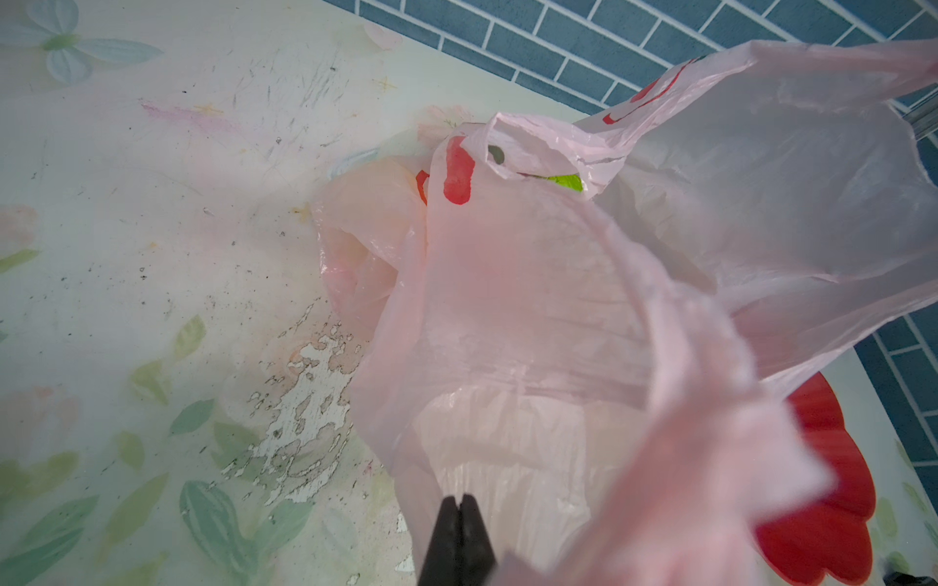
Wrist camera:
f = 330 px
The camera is 0.27 m above the table.
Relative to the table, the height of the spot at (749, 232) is 0.19 m.
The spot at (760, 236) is 0.19 m above the table.
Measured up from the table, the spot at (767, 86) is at 0.23 m.
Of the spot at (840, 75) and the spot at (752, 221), the spot at (840, 75) is higher.
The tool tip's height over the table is 0.16 m.
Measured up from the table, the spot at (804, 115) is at 0.23 m.
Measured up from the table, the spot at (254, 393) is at 0.00 m.
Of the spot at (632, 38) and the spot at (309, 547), the spot at (309, 547) is lower.
